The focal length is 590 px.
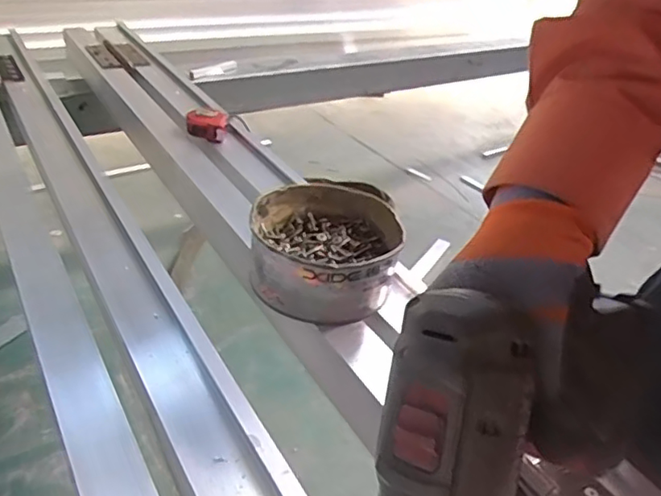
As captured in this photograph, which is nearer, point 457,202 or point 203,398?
point 203,398

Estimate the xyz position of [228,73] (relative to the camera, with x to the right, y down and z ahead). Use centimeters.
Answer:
(-26.5, -45.1, 153.4)

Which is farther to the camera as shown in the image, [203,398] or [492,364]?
[203,398]

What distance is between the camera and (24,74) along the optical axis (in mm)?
1123

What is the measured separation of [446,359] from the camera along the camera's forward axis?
215mm

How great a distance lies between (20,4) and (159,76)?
1.30m

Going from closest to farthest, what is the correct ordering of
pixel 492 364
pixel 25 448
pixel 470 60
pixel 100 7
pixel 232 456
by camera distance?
1. pixel 492 364
2. pixel 232 456
3. pixel 25 448
4. pixel 470 60
5. pixel 100 7

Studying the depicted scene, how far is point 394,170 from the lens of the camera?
2559 mm

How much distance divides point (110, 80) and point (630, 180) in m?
1.10

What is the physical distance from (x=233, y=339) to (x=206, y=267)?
273mm

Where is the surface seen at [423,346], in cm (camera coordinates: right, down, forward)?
(3.5, 3.7, 22.0)

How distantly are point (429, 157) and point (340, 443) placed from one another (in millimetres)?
1694

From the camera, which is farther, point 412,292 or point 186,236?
point 186,236

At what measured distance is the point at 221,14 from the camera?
2688 millimetres

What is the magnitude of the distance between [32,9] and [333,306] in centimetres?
212.6

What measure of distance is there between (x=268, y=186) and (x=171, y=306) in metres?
0.44

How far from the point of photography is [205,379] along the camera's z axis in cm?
54.2

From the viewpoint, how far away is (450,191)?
7.644 feet

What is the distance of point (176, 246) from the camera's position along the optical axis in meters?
1.74

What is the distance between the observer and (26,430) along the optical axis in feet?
3.86

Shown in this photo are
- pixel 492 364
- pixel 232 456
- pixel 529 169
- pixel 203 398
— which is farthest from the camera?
pixel 203 398

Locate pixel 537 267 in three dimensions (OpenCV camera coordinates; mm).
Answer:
(91, 9, 262)

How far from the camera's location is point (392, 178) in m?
2.52
